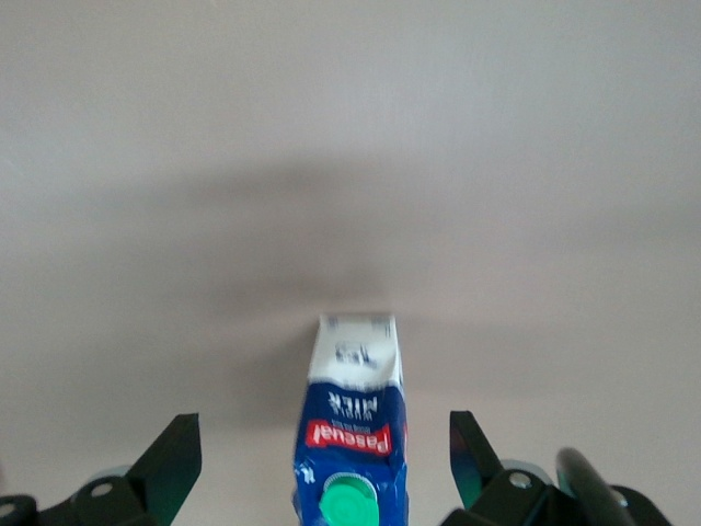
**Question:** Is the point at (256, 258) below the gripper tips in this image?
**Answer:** no

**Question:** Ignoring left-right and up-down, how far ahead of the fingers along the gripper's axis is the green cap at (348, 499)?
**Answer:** 0.07 meters

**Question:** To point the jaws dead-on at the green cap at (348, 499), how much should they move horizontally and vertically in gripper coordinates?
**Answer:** 0.01 meters to the right and 0.09 meters down

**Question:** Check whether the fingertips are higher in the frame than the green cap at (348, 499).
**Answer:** yes

